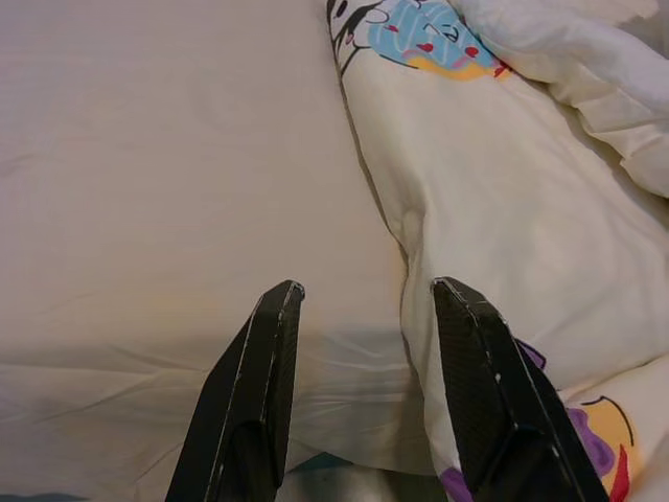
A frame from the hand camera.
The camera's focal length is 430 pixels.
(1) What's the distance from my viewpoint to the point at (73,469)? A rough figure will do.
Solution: 31 cm, roughly.
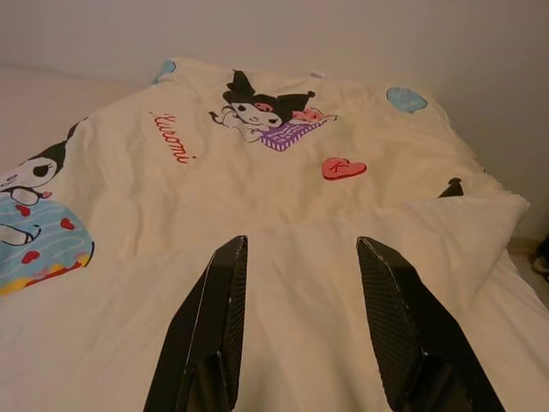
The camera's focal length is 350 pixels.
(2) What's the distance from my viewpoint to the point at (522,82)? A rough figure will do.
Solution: 80 cm, roughly.
